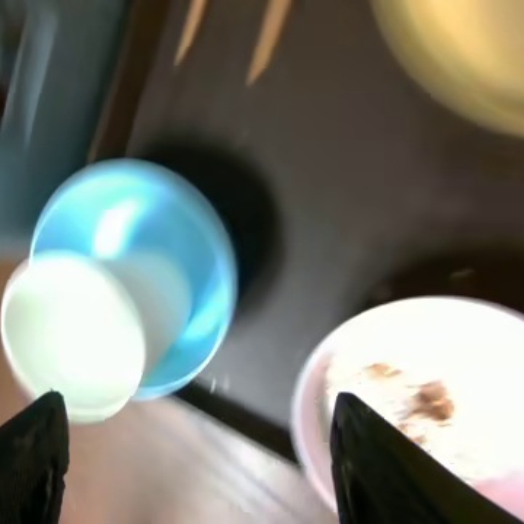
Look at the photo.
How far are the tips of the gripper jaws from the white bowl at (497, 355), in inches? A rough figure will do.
8 inches away.
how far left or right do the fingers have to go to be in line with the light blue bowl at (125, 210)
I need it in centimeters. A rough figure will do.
Approximately 4 centimeters left.
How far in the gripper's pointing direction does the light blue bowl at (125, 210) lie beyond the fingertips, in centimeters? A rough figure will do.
Around 19 centimeters to go.
